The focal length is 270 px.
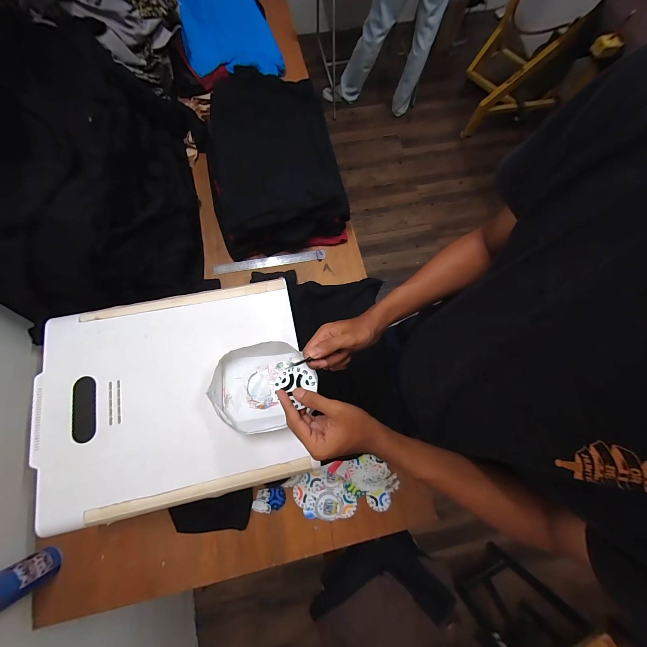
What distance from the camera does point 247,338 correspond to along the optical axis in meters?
0.58

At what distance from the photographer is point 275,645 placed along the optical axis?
3.907ft

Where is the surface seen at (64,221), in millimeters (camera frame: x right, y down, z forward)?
(-489, -192, 516)

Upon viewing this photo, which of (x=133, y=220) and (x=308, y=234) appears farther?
(x=308, y=234)

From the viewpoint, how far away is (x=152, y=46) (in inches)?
32.40

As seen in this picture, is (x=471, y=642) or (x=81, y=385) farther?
(x=471, y=642)

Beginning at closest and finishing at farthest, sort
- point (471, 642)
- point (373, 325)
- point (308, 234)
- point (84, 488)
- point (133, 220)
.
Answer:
1. point (373, 325)
2. point (84, 488)
3. point (133, 220)
4. point (308, 234)
5. point (471, 642)

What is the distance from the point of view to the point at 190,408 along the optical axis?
53.5 cm

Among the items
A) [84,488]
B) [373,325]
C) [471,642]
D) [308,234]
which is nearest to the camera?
[373,325]

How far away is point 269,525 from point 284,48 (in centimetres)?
155.8

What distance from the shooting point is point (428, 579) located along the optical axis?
78.0cm

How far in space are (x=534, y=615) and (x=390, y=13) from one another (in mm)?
3079

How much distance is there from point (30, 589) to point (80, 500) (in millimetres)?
279

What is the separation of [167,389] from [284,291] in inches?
12.20

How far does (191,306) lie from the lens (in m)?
0.58

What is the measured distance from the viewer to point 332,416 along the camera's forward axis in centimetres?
35.1

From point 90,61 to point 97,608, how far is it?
1.21 metres

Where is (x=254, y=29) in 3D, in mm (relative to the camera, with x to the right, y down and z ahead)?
(-255, -1093, 1013)

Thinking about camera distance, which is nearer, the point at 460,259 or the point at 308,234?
the point at 460,259

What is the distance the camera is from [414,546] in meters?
0.83

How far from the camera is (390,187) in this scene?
1.84 m

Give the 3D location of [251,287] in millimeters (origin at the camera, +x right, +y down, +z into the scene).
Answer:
(-160, -80, 608)

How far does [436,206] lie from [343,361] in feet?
5.84
